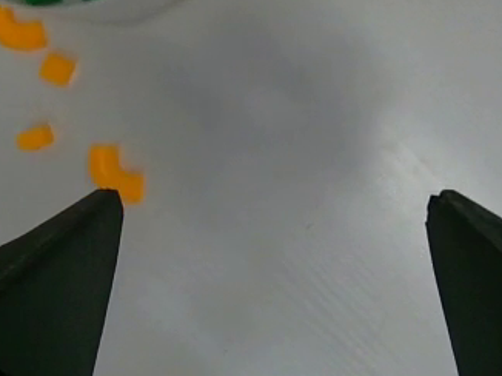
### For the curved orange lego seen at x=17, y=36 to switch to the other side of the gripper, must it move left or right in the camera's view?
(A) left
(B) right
B

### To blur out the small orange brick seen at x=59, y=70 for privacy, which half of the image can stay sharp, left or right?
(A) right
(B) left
A

